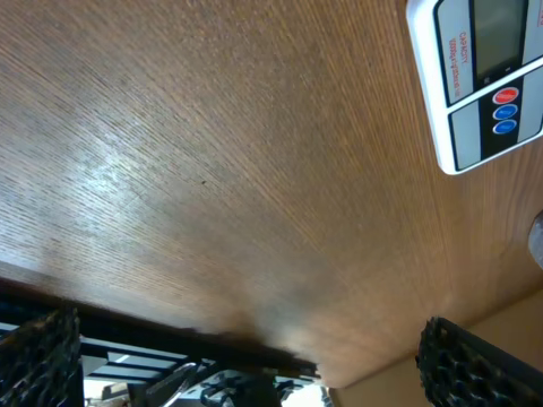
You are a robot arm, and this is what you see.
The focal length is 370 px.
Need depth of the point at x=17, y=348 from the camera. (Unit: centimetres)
Around 7.1 cm.
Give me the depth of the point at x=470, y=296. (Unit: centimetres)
Around 61.8 cm.
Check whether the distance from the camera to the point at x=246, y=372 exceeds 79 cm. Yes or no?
No.
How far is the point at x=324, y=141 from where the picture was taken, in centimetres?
Around 21.2 cm.
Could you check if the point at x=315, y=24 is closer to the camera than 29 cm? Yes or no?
Yes.
